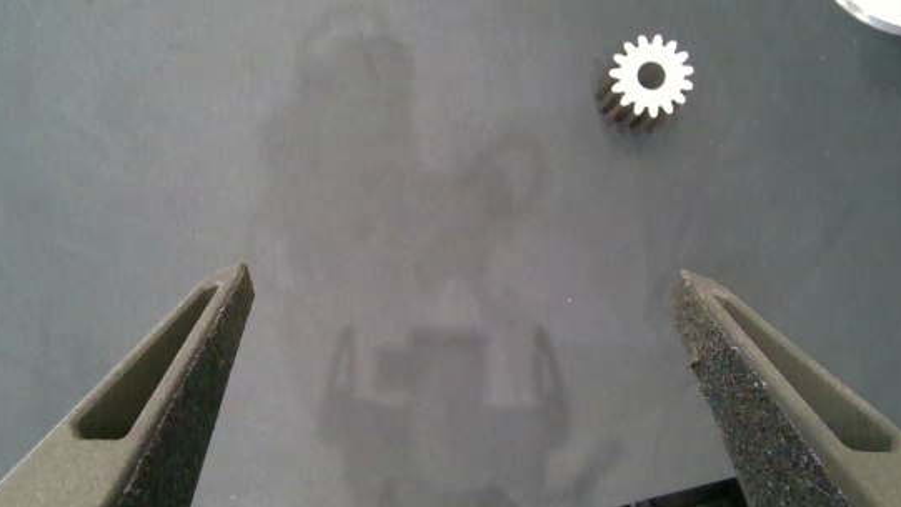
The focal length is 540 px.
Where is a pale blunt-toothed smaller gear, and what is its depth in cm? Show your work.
Location: (643, 85)
Opposite edges: (614, 67), (683, 99)
Size in the image = √((683 - 614)² + (99 - 67)²) = 76 px
True size ≈ 3.9 cm
Depth = focal length × true size / size in the image = 540 × 3.9 / 76 = 27.7 cm
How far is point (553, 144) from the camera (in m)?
0.301
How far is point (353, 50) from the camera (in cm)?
30.4
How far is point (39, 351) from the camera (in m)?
0.299
